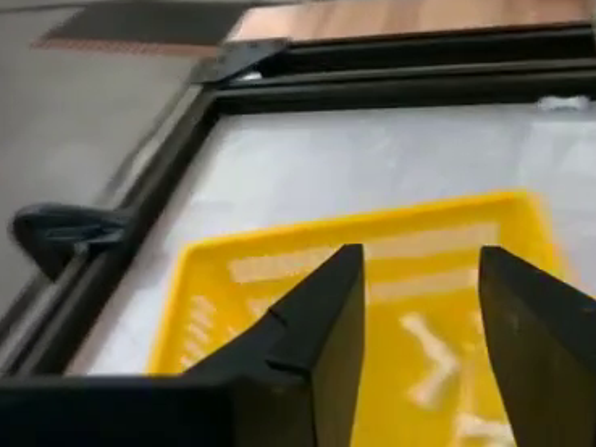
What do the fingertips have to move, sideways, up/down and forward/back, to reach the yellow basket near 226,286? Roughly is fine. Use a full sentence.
For the tool tip to get to the yellow basket near 226,286, move it 8 cm to the left, 7 cm down and 11 cm forward.

